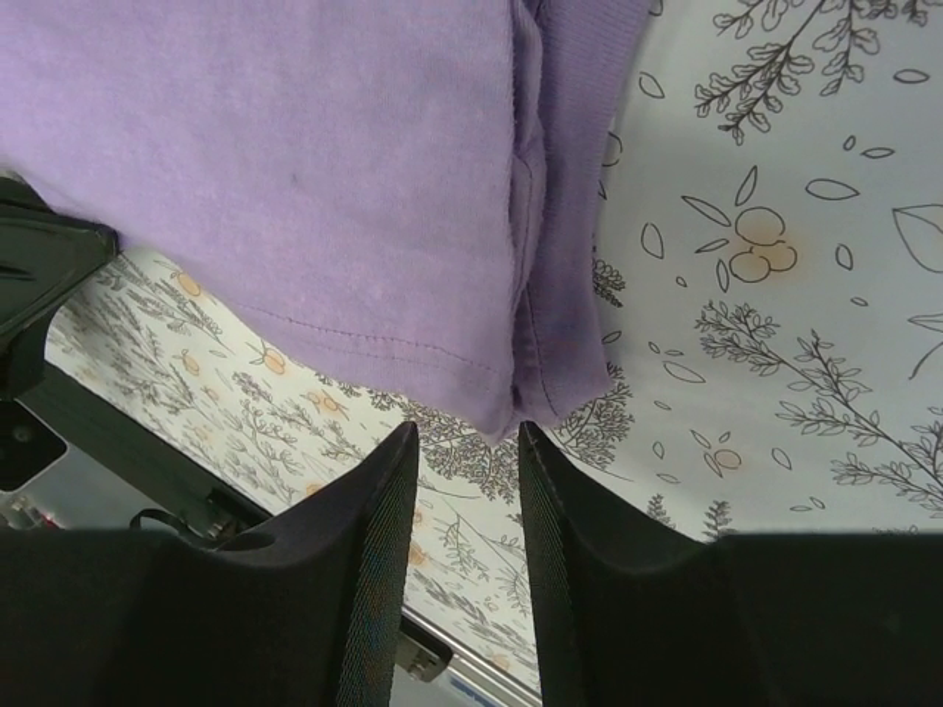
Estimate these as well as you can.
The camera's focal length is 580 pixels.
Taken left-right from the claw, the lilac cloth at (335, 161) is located 3.1 cm left.
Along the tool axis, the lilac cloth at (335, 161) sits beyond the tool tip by 4.3 cm.
